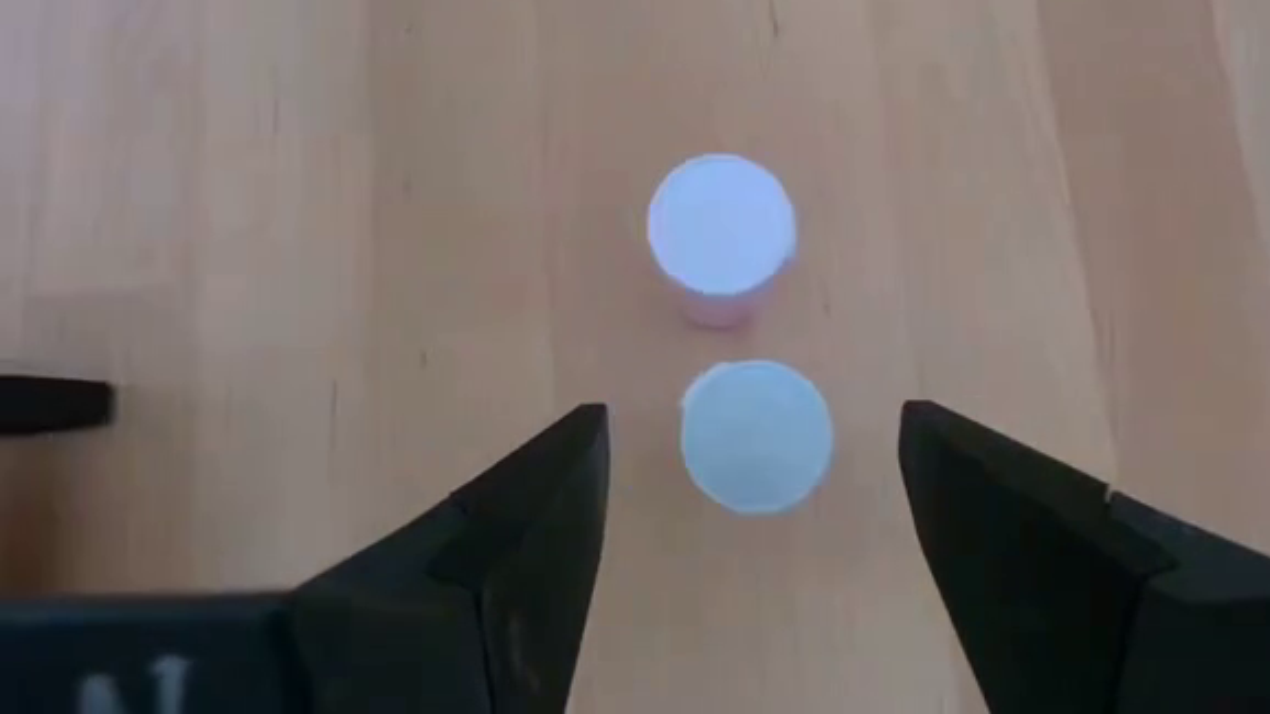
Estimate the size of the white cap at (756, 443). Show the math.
Actual span ≈ 2.5 cm
Edges: (756, 361), (756, 512)
Apparent span = 512 - 361 = 151 px
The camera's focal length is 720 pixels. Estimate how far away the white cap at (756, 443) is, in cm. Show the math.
Depth = focal length × actual span / apparent span = 720 × 2.5 / 151 = 11.9 cm
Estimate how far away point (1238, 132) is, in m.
0.189
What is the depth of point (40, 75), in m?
0.206
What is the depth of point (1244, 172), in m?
0.187
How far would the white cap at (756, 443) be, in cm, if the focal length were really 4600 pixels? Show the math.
Depth = focal length × actual span / apparent span = 4600 × 2.5 / 151 = 76.2 cm
